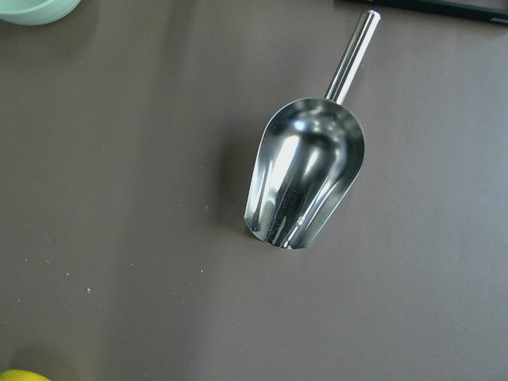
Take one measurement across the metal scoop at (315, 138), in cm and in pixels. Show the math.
Actual size ~ 19.4 cm
Opposite edges: (280, 246), (344, 52)
Size in pixels = sqrt((344 - 280)**2 + (246 - 52)**2) = 204 px
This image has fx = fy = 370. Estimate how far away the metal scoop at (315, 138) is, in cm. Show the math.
Distance from the camera = focal length * actual size / size in pixels = 370 * 19.4 / 204 = 35.2 cm
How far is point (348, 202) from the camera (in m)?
0.374
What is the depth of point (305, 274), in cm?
36.4
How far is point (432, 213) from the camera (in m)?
0.372
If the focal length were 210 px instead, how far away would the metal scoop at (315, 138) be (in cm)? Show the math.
Distance from the camera = focal length * actual size / size in pixels = 210 * 19.4 / 204 = 20.0 cm
